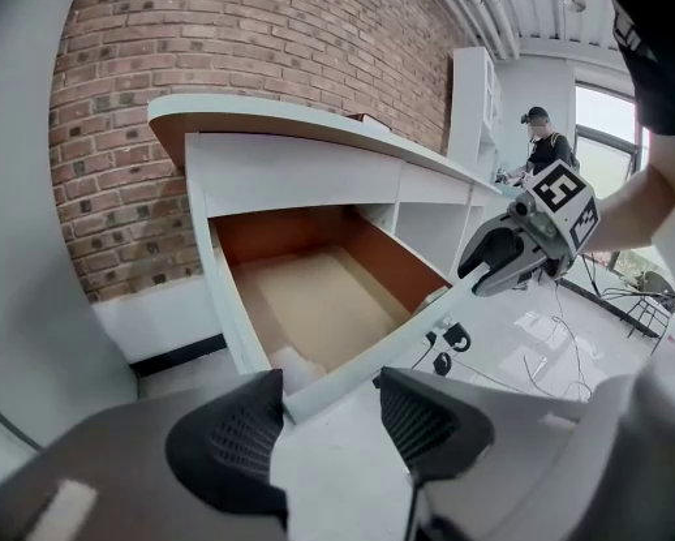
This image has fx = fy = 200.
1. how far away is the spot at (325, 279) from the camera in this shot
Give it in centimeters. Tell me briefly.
Approximately 36.8 cm.
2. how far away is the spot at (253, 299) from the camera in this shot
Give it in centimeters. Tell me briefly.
Approximately 29.2 cm.
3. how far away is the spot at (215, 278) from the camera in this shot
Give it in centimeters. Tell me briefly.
Approximately 19.1 cm.
